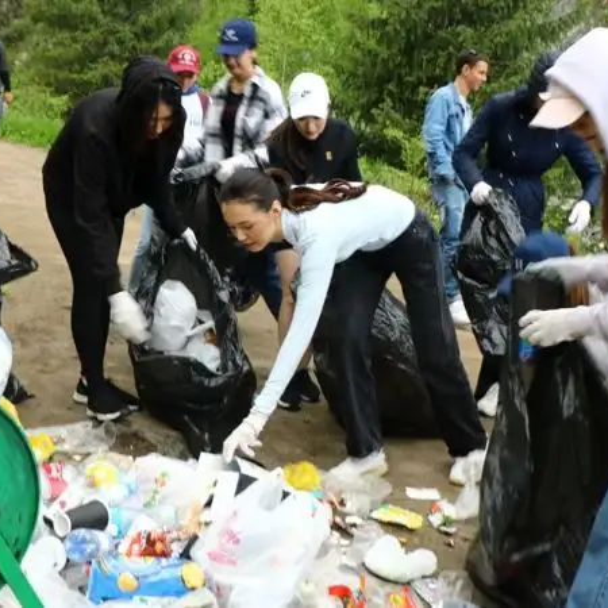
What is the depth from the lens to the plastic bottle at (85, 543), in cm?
249.0
